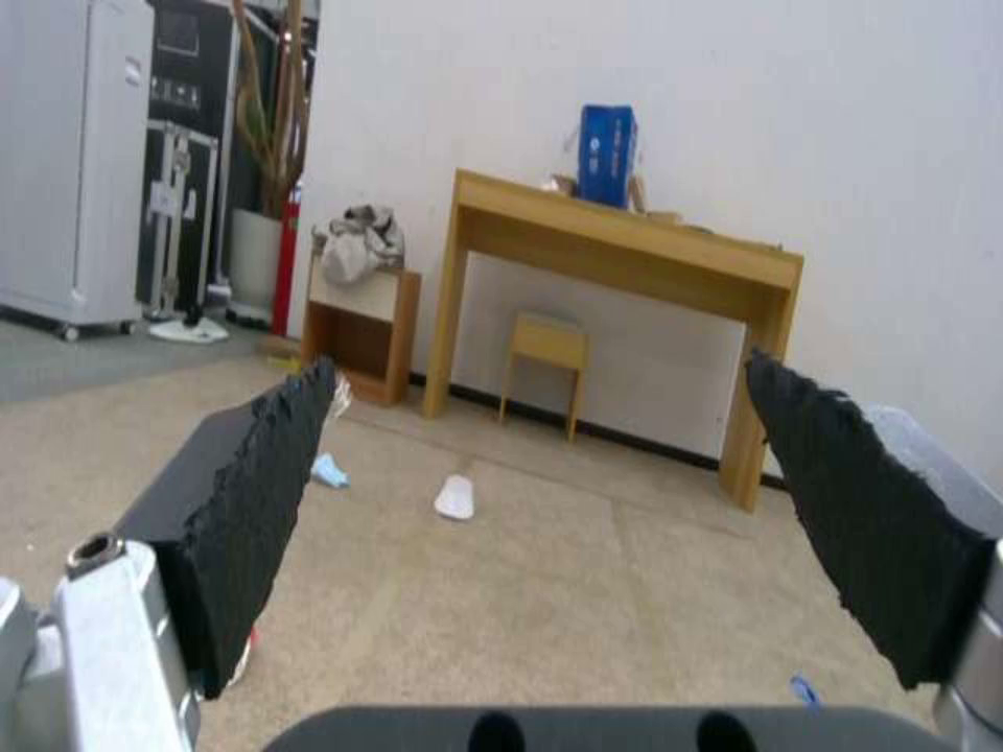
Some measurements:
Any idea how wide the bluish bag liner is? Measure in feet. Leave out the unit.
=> 0.7
